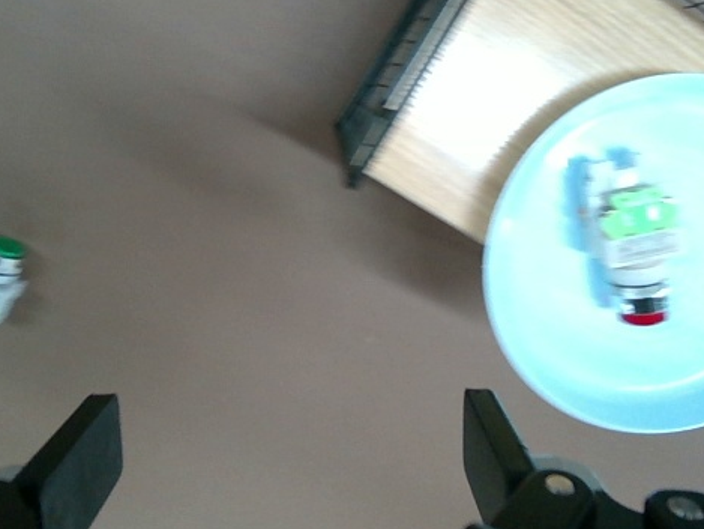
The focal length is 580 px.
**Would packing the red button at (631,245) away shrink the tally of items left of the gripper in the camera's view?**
no

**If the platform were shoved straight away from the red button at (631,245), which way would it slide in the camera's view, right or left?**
left

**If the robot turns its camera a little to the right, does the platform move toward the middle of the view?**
yes

